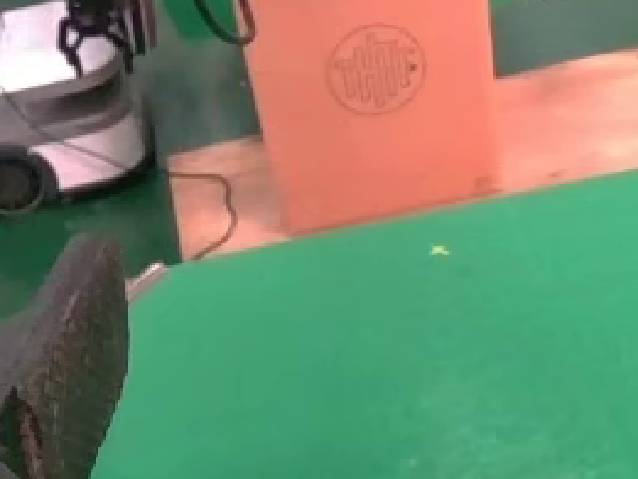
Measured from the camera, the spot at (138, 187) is 2079 mm away.
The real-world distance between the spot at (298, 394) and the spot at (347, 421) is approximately 42 mm.
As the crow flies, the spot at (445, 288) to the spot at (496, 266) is 45 mm.
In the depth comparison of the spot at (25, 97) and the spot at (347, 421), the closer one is the spot at (347, 421).
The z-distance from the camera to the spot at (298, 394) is 690 mm.
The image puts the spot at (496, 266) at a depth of 772 mm.
